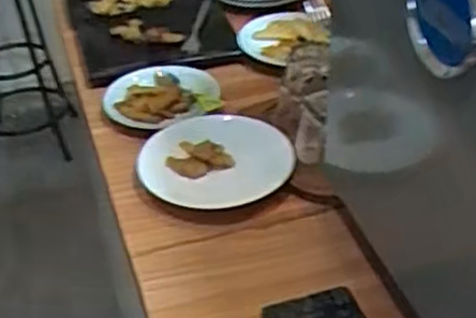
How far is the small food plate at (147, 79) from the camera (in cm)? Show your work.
Opposite edges: (106, 115), (214, 77)
True size ~ 13.5 cm
Size in the image = sqrt((214 - 106)**2 + (115 - 77)**2) = 114 px
Focal length ~ 710 px
Depth = focal length * true size / size in the image = 710 * 13.5 / 114 = 84.1 cm
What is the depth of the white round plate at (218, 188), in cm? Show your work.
Opposite edges: (135, 160), (296, 159)
True size ~ 16.6 cm
Size in the image = sqrt((296 - 135)**2 + (160 - 159)**2) = 161 px
Depth = focal length * true size / size in the image = 710 * 16.6 / 161 = 73.2 cm
